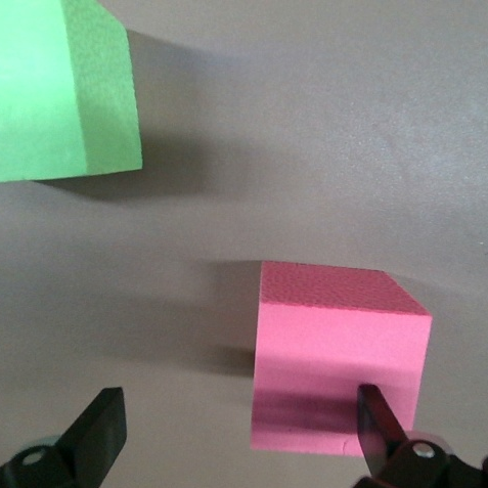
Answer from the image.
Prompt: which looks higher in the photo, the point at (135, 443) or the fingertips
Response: The fingertips.

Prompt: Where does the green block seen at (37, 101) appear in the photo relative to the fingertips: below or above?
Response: Above.

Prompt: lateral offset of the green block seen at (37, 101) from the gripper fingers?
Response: Left: 5.7 cm.

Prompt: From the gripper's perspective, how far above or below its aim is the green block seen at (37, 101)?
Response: Up: 10.7 cm.

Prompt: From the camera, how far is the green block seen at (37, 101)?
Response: Roughly 11.5 cm.

